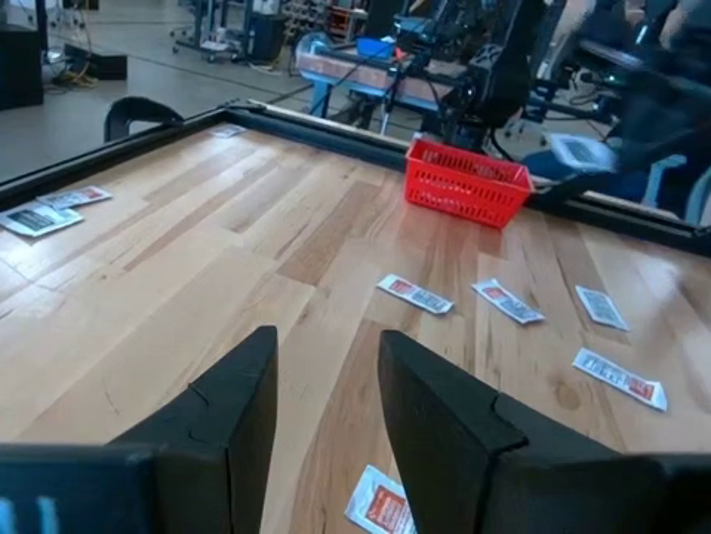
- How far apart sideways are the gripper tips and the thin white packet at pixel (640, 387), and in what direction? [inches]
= 10.0 to the right
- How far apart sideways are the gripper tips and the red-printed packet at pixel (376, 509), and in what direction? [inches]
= 1.2 to the right
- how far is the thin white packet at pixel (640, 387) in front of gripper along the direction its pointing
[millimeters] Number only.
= 216
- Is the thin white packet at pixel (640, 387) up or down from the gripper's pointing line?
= down
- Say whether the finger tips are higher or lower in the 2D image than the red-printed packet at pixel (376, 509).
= higher
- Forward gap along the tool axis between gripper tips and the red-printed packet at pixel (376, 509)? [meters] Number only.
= 0.088
